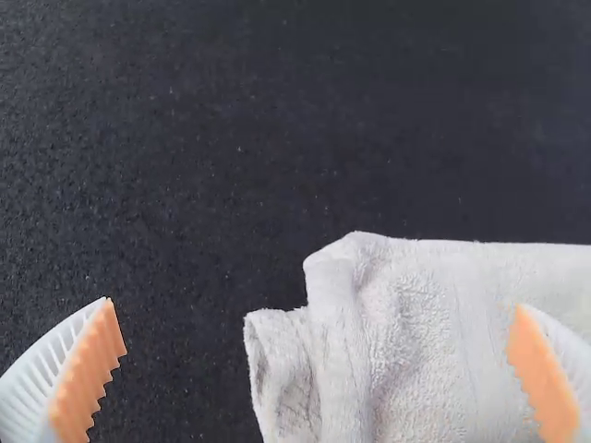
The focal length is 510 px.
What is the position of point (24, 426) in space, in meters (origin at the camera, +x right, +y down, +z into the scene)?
(-0.058, 0.039, 0.077)

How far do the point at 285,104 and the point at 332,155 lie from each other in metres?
0.035

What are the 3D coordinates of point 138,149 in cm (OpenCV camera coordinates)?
(-8.3, -3.8, 21.9)

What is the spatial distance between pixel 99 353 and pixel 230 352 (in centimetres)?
9.2

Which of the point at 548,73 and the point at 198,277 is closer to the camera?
the point at 198,277

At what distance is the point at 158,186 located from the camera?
0.215 meters

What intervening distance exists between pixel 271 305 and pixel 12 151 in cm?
14.9

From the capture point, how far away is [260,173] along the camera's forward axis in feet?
0.749

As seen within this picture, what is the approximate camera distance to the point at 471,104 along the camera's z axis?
27.2 cm

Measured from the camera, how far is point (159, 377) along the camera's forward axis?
0.614ft

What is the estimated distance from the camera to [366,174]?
24.0cm

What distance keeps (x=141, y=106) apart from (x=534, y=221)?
8.29 inches

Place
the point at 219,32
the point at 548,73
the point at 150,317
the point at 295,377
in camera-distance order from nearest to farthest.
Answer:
the point at 295,377 → the point at 150,317 → the point at 219,32 → the point at 548,73

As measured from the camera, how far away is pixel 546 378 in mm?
100

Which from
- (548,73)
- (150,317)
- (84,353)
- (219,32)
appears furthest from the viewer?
(548,73)

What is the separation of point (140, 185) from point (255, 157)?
0.054 metres

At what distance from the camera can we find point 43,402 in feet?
0.275

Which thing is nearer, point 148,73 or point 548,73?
point 148,73

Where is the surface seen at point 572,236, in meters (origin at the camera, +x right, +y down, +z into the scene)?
(0.144, 0.003, 0.256)

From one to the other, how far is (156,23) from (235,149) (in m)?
0.095

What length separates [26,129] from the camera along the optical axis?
0.210 meters

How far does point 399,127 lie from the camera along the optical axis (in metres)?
0.254

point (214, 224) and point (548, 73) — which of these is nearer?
point (214, 224)
